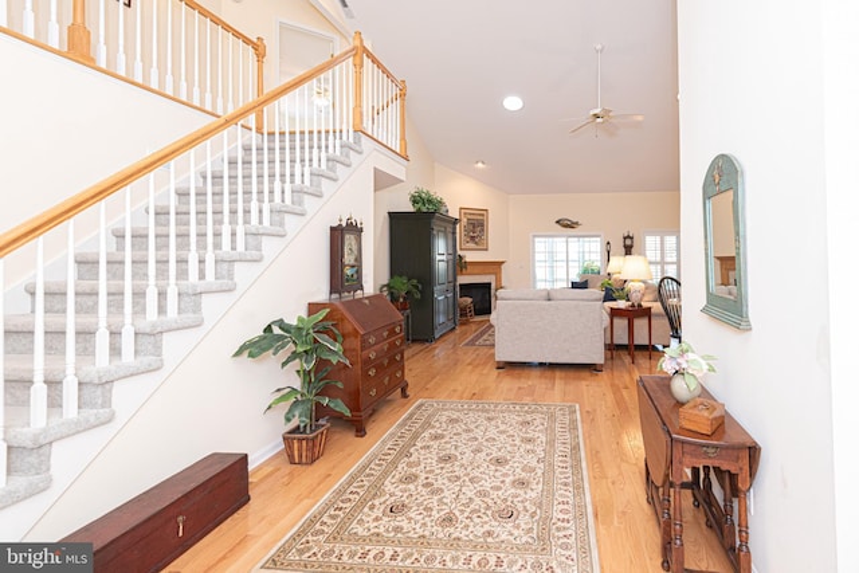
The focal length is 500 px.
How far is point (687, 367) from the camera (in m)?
2.109
